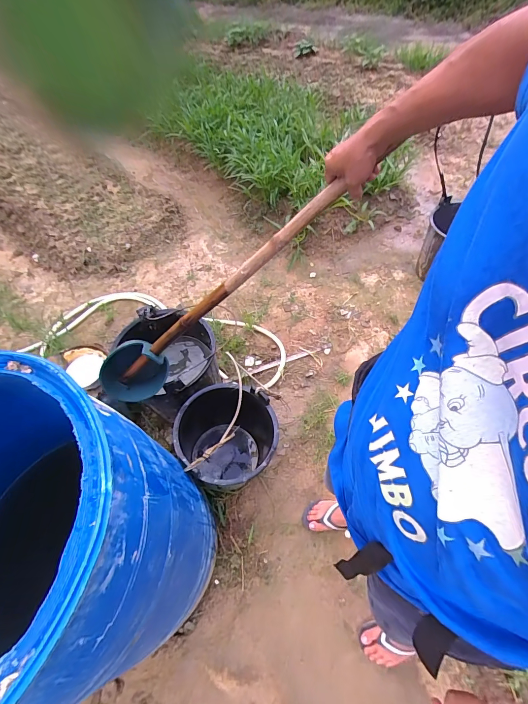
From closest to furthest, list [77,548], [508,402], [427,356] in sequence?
[508,402]
[427,356]
[77,548]

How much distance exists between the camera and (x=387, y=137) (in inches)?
19.56

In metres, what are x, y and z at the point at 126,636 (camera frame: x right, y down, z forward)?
(-0.232, 0.481, 0.551)

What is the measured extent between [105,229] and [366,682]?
2.418 metres

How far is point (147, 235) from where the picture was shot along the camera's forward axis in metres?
1.991

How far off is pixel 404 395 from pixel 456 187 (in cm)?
258.8

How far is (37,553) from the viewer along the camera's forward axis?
0.883 m

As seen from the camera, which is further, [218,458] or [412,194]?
[412,194]

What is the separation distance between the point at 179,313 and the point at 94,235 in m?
1.154

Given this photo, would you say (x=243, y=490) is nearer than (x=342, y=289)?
Yes

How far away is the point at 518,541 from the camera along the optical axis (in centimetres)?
20.1

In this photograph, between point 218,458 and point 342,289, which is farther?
point 342,289

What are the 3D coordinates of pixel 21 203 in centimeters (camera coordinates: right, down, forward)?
(-159.8, -98.3, 215.4)

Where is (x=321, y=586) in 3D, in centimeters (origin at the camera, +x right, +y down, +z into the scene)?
(19.4, 78.6, 109.3)

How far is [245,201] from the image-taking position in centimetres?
215.6

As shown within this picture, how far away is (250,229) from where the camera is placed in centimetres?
208.9

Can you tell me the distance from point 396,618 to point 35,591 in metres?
0.885

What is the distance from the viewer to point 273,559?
113.5 cm

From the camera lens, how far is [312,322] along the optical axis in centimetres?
169.2

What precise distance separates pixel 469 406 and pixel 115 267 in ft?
6.644

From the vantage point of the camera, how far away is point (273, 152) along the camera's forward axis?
6.386 ft

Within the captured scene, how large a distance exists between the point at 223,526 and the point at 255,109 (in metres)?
2.574

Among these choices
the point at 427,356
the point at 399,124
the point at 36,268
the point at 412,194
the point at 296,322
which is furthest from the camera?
the point at 412,194
